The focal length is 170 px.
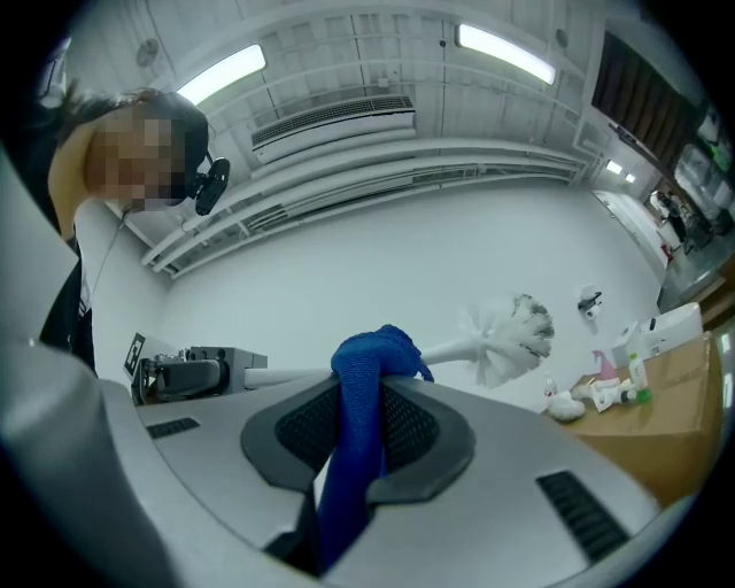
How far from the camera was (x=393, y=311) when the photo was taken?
1002 millimetres

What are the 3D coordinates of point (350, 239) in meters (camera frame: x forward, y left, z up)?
(1.357, 0.108, 0.408)

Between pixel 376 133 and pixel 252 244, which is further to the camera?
pixel 252 244

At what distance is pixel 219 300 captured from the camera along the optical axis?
1.287 m

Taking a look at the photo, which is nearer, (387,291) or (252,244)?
(387,291)

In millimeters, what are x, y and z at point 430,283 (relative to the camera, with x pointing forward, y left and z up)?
(1056, -417, 45)

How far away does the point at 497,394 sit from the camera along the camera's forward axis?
0.671 metres

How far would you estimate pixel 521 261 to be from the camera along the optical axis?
40.00 inches

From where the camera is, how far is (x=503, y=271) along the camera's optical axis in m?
1.004

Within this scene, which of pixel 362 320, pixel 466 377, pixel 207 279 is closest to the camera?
pixel 466 377

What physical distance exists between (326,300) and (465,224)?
125.6cm

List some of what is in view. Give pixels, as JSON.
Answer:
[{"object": "blue cloth", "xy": [350, 482]}, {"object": "cardboard box", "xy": [678, 402]}, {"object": "toilet brush", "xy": [512, 335]}]

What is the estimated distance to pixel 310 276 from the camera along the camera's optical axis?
48.59 inches

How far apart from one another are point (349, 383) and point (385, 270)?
3.581ft

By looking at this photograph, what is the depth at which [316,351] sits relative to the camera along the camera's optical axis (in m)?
0.950

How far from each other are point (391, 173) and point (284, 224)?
1.075 meters

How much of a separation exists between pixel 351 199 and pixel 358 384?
1.706m

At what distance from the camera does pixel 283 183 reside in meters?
1.222
